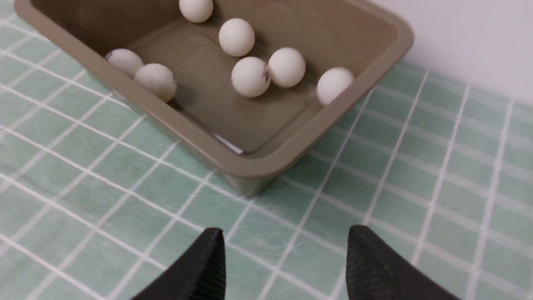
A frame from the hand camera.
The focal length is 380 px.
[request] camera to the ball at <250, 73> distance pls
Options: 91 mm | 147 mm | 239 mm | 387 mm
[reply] 387 mm
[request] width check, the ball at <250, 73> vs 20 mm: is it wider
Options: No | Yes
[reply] Yes
